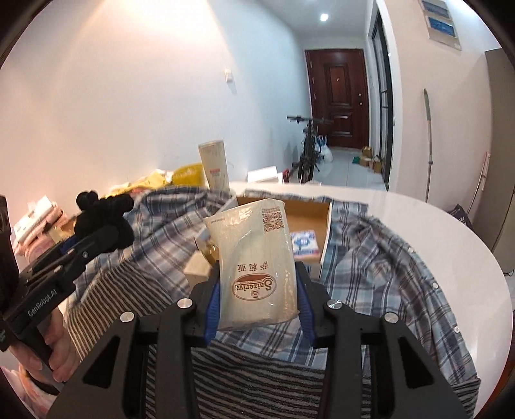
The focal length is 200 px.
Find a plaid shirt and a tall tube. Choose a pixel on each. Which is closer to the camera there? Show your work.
Plaid shirt: at (380, 258), depth ≈ 29.3 cm
Tall tube: at (214, 168), depth ≈ 59.5 cm
Compare the depths: 29.3 < 59.5
Closer: plaid shirt
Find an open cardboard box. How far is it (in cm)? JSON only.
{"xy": [309, 219], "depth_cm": 43.7}
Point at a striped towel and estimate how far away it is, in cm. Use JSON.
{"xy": [257, 380], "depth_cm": 15.3}
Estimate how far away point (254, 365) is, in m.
0.175
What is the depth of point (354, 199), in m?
0.510
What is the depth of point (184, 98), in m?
0.927
